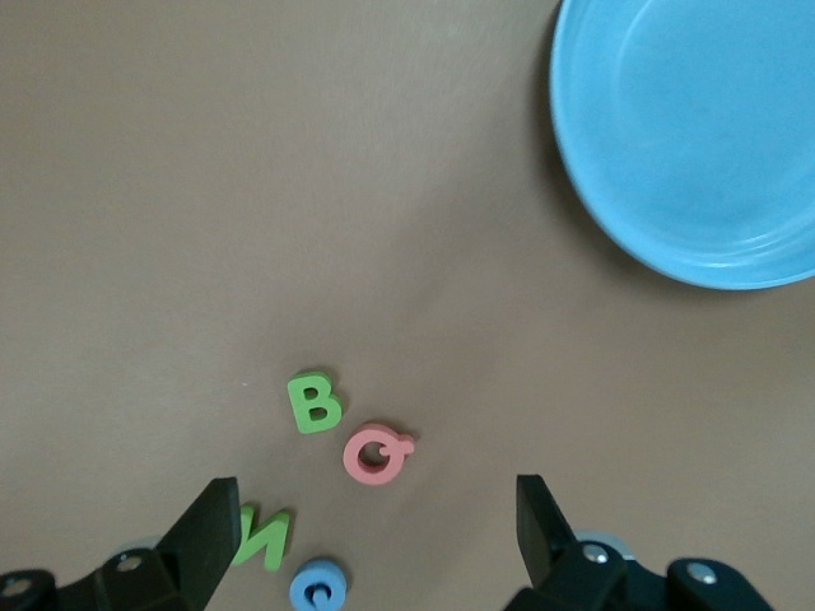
Q: How much farther forward along the tool axis is the green foam letter at x=318, y=410 than the fingertips? Roughly is fine. Use a full sentence.
A: Looking down the gripper's axis, the fingertips are behind the green foam letter at x=318, y=410 by 0.10 m.
Q: side-to-side offset of the blue plate at x=683, y=98 from fingertips
Roughly is fine. Use a full sentence.
A: The TCP must translate sideways to align with the blue plate at x=683, y=98, by 0.15 m right.
Q: Does the hand's line of travel pass the green foam letter at x=318, y=410 at a distance of 0.05 m or less? Reply YES or NO.
A: YES
Q: How far ahead of the fingertips is the blue plate at x=683, y=98, measured along the gripper's pointing direction? Roughly is fine. Use a full sentence.
A: Depth-wise, along the approach, the blue plate at x=683, y=98 lies in front of the fingers by 0.09 m.
